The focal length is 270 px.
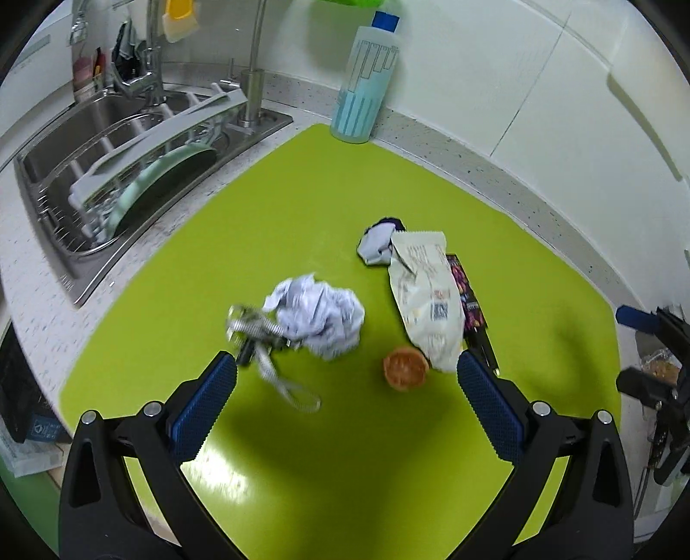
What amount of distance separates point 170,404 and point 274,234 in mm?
191

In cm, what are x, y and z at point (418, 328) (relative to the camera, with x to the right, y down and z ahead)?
(5.6, 3.8, 19.5)

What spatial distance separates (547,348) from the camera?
247 millimetres

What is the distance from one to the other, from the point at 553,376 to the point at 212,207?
1.409 feet

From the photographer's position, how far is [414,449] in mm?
165

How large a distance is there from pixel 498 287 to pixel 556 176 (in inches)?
9.22

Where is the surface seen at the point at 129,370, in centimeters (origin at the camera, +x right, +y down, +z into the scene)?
(-16.3, 6.9, 14.2)

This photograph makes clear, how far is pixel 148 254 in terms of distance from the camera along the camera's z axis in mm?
196

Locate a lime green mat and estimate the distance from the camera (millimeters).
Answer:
[302, 207], 265 millimeters

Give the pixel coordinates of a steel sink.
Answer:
[90, 142]

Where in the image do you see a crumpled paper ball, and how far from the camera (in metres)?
[319, 315], 0.163 metres

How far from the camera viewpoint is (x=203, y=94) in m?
0.390

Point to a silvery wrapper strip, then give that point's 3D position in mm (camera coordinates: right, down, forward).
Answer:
[267, 368], at (-52, 60, 167)

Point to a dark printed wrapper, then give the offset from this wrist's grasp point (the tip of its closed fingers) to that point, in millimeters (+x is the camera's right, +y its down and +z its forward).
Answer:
(468,297), offset (114, -17, 96)

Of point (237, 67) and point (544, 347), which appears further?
point (237, 67)

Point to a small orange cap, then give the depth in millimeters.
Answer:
(405, 368), 188 millimeters

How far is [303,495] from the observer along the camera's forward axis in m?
0.132

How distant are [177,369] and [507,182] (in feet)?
1.575

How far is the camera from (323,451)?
6.03 inches

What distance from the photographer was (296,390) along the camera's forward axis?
17.2 cm

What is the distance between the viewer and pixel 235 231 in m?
0.230

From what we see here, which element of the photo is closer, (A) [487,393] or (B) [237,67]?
(A) [487,393]

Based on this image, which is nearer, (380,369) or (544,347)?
(380,369)
